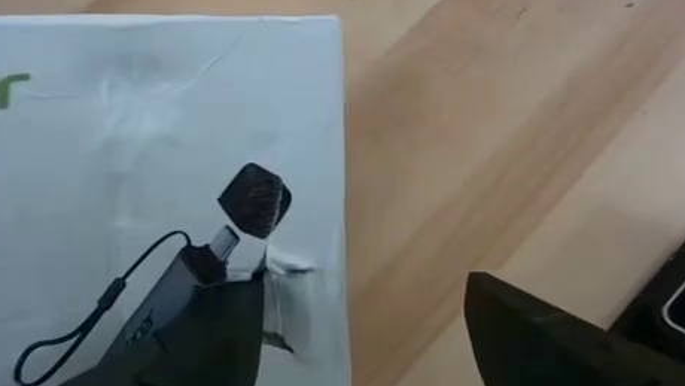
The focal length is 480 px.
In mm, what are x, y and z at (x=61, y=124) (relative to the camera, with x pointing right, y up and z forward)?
(-50, 12, 84)

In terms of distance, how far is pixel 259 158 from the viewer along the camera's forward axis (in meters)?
0.097

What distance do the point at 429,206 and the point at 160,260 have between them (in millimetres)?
93

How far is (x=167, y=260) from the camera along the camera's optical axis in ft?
0.309

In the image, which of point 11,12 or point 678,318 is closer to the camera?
point 11,12

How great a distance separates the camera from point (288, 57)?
9.8 cm

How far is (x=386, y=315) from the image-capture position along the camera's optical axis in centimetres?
16.2

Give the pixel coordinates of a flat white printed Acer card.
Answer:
(64, 191)

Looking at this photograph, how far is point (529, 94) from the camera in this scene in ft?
0.558

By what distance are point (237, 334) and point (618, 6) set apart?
181 millimetres

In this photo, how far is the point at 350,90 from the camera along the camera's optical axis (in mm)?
135

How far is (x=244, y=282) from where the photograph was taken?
3.81 inches

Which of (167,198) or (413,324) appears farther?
(413,324)

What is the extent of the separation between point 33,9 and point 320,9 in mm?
65

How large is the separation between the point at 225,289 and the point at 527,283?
0.469 ft

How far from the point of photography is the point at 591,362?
6.6 centimetres

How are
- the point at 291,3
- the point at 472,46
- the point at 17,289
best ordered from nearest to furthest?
the point at 17,289 < the point at 291,3 < the point at 472,46

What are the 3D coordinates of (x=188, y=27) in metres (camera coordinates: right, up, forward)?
(-0.029, 0.031, 0.091)
